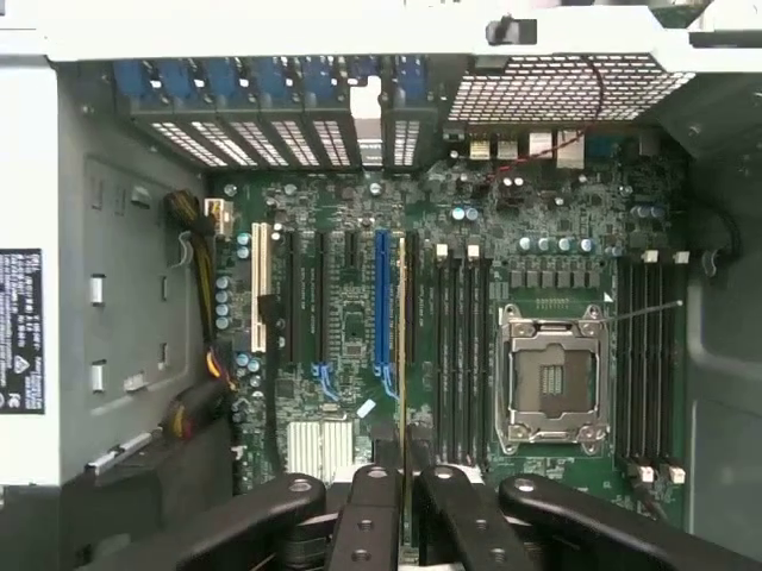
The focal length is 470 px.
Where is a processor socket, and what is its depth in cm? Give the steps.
Pixel: (551, 363)
Endpoints: (552, 319), (552, 443)
Size in the image = 443 - 319 = 124 px
Real size: about 8.4 cm
Depth = focal length * real size / size in the image = 470 * 8.4 / 124 = 31.8 cm
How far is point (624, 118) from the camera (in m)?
0.280
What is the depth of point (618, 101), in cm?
25.4
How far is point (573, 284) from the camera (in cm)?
31.8
